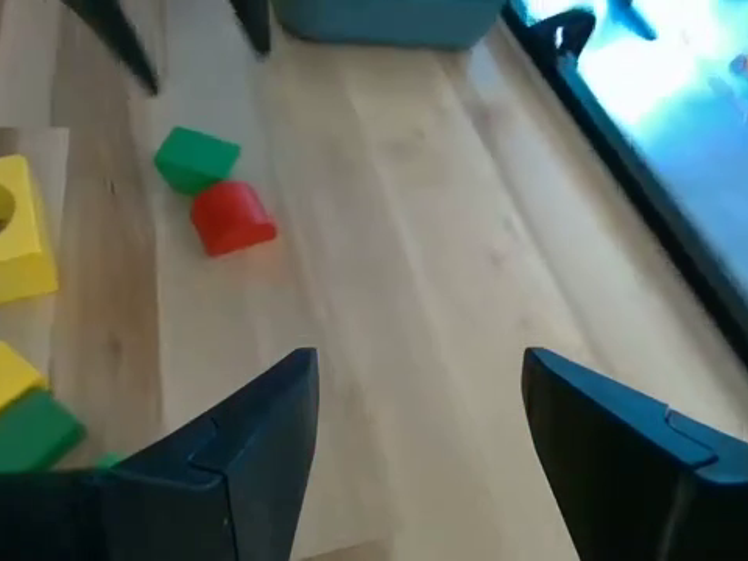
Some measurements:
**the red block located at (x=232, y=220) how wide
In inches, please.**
1.4 inches.

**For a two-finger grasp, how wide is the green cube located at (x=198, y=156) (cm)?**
4.0 centimeters.

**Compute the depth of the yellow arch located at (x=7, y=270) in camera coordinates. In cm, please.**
20.9 centimeters.

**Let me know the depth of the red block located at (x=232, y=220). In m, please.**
0.256 meters.

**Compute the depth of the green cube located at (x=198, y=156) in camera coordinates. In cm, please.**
27.1 centimeters.

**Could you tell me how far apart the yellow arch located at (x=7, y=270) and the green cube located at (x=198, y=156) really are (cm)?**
10.6 centimeters.

